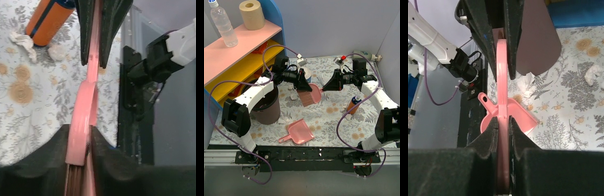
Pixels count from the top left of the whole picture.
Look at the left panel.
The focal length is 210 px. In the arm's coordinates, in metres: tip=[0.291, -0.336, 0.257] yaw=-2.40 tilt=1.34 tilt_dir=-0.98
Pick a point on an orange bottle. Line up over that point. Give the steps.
Orange bottle: pixel (46, 16)
Where the gripper would land: (2, 166)
Gap right in the picture ≈ 0.013 m
Gap up in the picture ≈ 0.244 m
Picture right, in the arm's axes = (cos(yaw), sin(yaw)) = (cos(-2.40), sin(-2.40)) = (-0.737, -0.675)
Picture up, in the arm's axes = (-sin(yaw), cos(yaw)) = (0.675, -0.737)
Move = gap right * picture right + gap up * picture up = 0.013 * (-0.737, -0.675) + 0.244 * (0.675, -0.737) = (0.155, -0.189) m
New position = tip + move = (0.291, -0.336) + (0.155, -0.189) = (0.446, -0.525) m
Length of the move = sqrt(0.155^2 + (-0.189)^2) = 0.244 m
Already lined up (within 0.02 m)? 0.244 >= 0.02, so no
